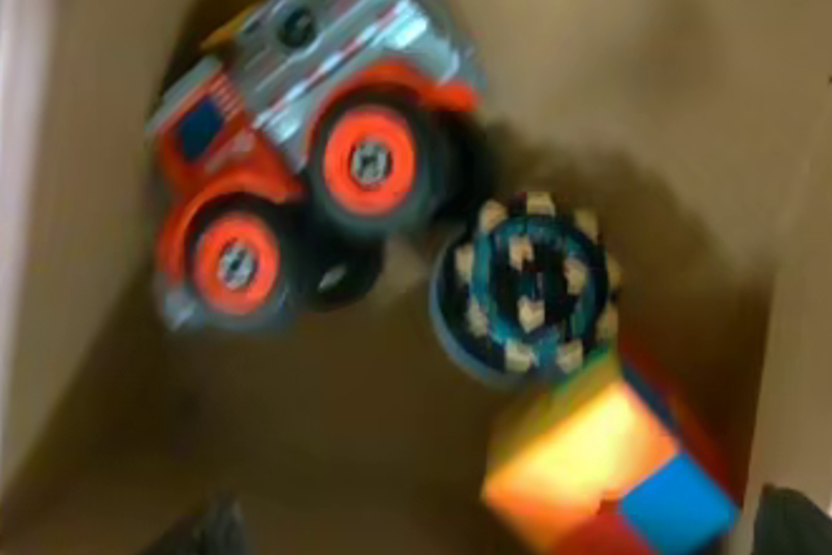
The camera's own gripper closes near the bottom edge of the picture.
> Is my end effector aligned on the small multicoloured puzzle cube located at (606, 490) inside 4 centimetres? Write 1 for yes and 0 for no.
0
> Is my end effector aligned on the red toy truck located at (303, 127) inside 3 centimetres? Write 1 for yes and 0 for no.
0
> How far is the red toy truck located at (303, 127) from me, looking through this camera? In centimetres, please.
Roughly 20.1 centimetres.
